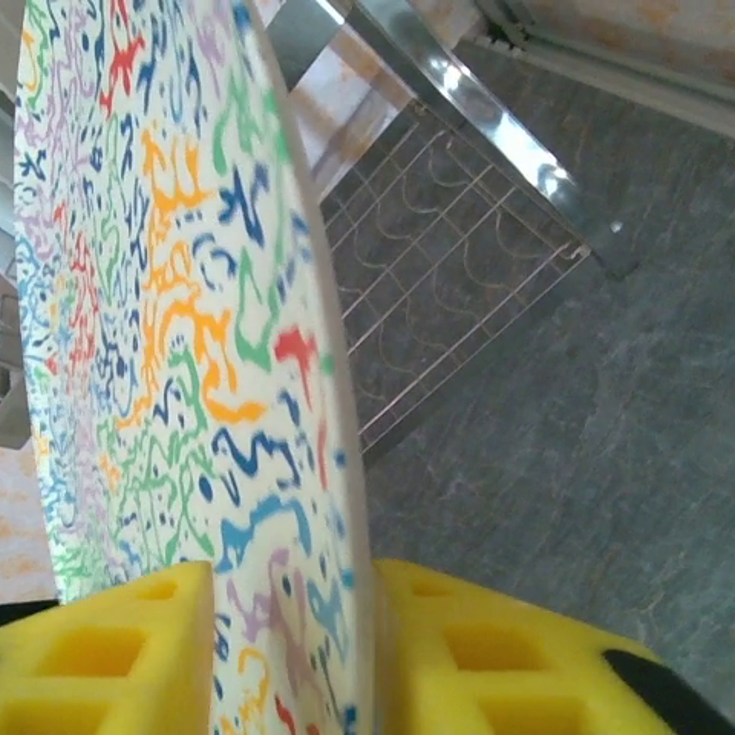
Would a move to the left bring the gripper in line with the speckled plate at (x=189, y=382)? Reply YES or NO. YES
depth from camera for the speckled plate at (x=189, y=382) 4.6 inches
